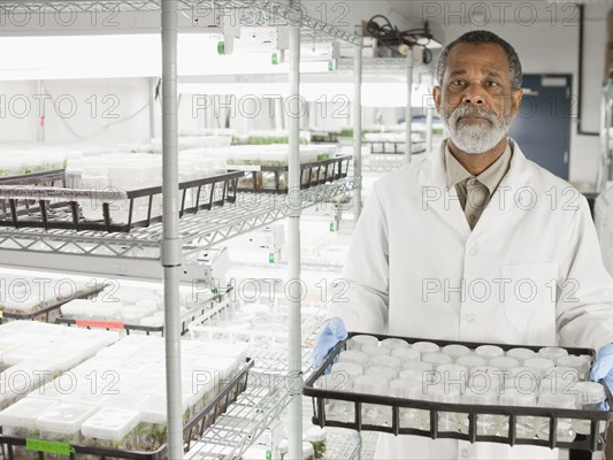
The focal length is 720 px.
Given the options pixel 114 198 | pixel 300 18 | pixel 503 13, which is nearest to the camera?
pixel 114 198

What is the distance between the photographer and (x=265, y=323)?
9.56 ft

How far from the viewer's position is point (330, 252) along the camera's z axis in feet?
12.4

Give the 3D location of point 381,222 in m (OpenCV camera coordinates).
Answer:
(0.23, -0.02, 2.27)

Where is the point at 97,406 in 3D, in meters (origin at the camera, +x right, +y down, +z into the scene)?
(-0.52, 0.44, 1.79)

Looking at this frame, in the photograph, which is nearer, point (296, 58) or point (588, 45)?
point (296, 58)

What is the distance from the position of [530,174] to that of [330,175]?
3.69ft

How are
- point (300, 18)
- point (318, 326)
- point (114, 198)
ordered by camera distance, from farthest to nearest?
point (318, 326), point (300, 18), point (114, 198)

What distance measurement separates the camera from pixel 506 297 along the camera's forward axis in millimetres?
2070

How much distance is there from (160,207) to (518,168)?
3.44 feet

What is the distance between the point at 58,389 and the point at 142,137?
2691 millimetres

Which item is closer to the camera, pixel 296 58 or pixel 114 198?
pixel 114 198

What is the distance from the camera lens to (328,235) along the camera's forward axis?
4.03 metres

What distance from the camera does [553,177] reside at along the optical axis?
2.20 metres

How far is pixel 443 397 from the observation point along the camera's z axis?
5.20 ft

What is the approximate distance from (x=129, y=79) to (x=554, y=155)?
24.4 ft

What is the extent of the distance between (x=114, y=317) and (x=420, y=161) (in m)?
1.16

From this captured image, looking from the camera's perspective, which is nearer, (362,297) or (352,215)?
(362,297)

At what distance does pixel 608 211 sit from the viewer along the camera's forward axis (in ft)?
12.3

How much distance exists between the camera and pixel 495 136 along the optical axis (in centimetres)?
208

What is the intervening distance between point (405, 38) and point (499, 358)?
408 centimetres

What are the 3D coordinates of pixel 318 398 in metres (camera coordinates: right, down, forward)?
(0.03, 0.37, 1.59)

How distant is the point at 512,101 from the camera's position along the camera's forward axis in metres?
2.16
